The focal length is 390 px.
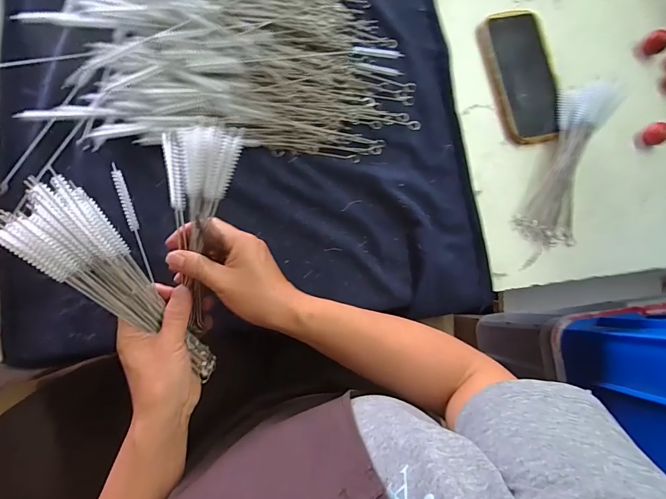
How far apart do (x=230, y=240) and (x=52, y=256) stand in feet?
0.435

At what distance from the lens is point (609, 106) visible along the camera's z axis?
17.48 inches

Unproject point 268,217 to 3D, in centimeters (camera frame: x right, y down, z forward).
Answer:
(-7.0, -3.5, 42.5)

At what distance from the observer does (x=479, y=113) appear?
1.554 feet

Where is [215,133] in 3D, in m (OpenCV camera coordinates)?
(-0.093, -0.092, 0.307)

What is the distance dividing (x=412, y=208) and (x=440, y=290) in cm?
9.6

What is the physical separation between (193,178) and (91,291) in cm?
12.7

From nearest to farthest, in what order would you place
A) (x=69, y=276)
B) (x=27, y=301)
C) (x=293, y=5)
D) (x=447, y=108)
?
(x=69, y=276) → (x=27, y=301) → (x=293, y=5) → (x=447, y=108)

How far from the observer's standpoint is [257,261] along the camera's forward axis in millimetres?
334

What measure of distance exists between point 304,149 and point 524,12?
32.8 cm

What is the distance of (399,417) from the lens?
27.1cm

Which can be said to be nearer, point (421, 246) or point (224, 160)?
point (224, 160)

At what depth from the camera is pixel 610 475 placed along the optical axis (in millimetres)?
212

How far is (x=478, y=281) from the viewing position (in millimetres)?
448

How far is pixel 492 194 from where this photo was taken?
0.460m

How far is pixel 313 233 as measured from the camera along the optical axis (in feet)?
1.420

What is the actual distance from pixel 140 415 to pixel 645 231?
1.981 feet

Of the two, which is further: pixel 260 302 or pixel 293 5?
pixel 293 5

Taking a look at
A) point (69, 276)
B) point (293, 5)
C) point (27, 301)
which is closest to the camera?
point (69, 276)

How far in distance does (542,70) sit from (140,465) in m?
0.596

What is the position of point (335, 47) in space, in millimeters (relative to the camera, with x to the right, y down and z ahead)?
(3, -234, 449)

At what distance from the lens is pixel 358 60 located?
1.483 feet

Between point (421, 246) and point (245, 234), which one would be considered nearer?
point (245, 234)
